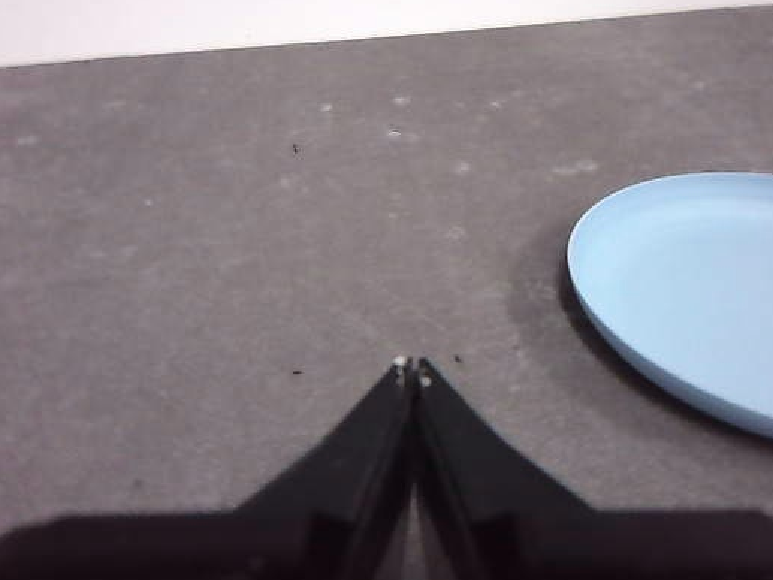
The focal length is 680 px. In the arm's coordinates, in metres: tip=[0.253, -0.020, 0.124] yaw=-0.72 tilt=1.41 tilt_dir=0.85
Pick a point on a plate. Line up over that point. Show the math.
Plate: pixel (731, 281)
Spot straight below the gripper: below the picture
Error right in the picture ~ 0.161 m
Error up in the picture ~ 0.191 m
Picture right, in the arm's axes = (cos(yaw), sin(yaw)) = (cos(-0.72), sin(-0.72)) = (0.752, -0.659)
Picture up, in the arm's axes = (-sin(yaw), cos(yaw)) = (0.659, 0.752)
Move = error right * picture right + error up * picture up = 0.161 * (0.752, -0.659) + 0.191 * (0.659, 0.752) = (0.247, 0.038) m
Target = tip + move = (0.253, -0.020) + (0.247, 0.038) = (0.500, 0.018) m
Length of the move = sqrt(0.247**2 + 0.038**2) = 0.250 m
Lined up before the move (within 0.02 m)? 0.250 >= 0.02, so no
